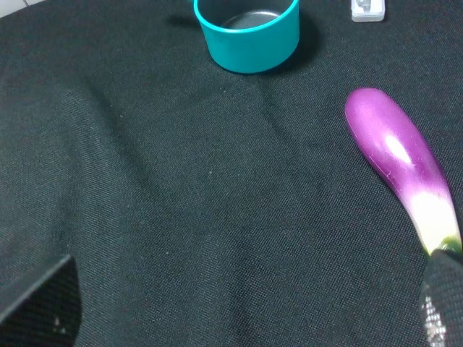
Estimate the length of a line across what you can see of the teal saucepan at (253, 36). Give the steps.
Physical size ≈ 10.5 cm
Opposite edges: (204, 36), (299, 36)
Size in the image = 299 - 204 = 95 px
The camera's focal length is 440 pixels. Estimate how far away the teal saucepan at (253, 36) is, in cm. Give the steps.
Distance from the camera = focal length * physical size / size in the image = 440 * 10.5 / 95 = 48.6 cm
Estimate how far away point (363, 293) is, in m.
0.350
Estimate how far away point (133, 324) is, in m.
0.357
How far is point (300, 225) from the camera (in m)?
0.387
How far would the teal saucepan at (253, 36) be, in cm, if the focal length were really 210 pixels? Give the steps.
Distance from the camera = focal length * physical size / size in the image = 210 * 10.5 / 95 = 23.2 cm
